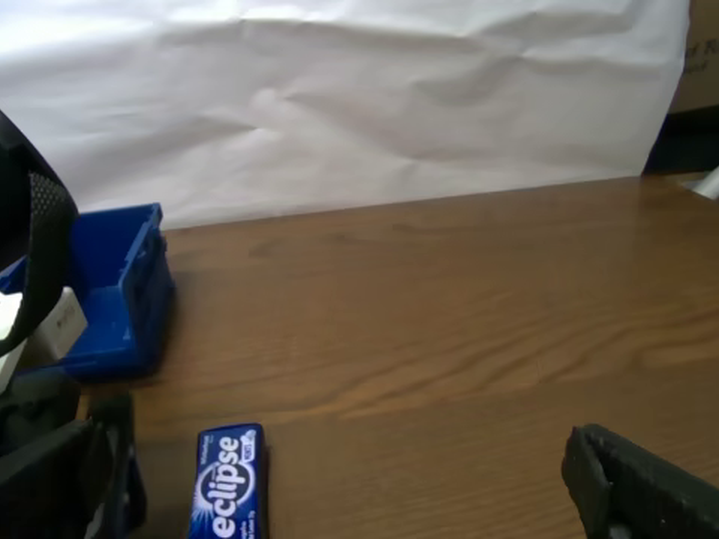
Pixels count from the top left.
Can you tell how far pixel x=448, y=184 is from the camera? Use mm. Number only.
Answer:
636
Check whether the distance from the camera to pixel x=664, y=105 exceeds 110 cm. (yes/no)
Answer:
no
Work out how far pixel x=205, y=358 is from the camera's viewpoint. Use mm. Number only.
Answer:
384
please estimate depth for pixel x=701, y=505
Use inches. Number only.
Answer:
2.6
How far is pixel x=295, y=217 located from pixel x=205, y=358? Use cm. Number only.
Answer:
27.0
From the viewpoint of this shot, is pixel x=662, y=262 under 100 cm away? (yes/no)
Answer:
yes
